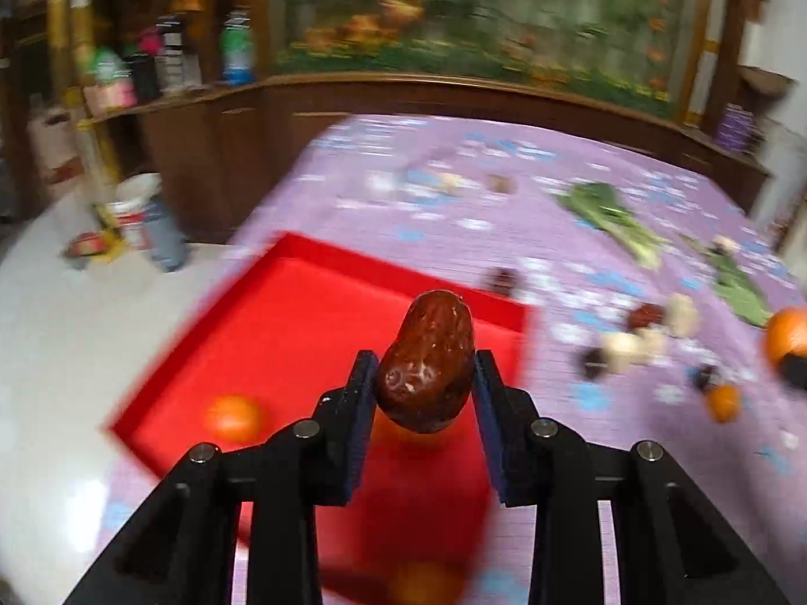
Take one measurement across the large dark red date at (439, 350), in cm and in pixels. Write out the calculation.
Real span ≈ 4.6 cm
Edges: (398, 426), (466, 304)
Apparent span = sqrt((466 - 398)^2 + (426 - 304)^2) = 140 px
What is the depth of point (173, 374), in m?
0.202
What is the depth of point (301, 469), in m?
0.064
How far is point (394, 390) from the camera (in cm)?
10.0
